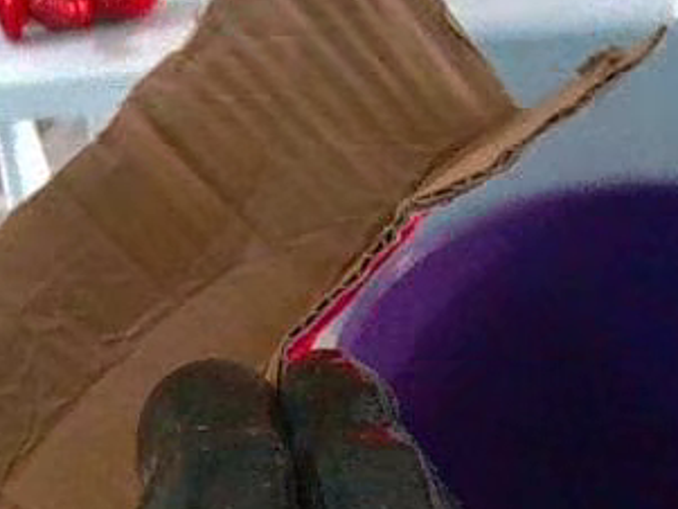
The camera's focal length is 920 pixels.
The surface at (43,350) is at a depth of 13.7 centimeters.
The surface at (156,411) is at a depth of 8.7 centimeters.
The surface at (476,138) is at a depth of 15.1 centimeters.
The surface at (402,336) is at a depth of 41.9 centimeters.
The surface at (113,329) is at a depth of 14.1 centimeters.
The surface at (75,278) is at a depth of 14.0 centimeters.
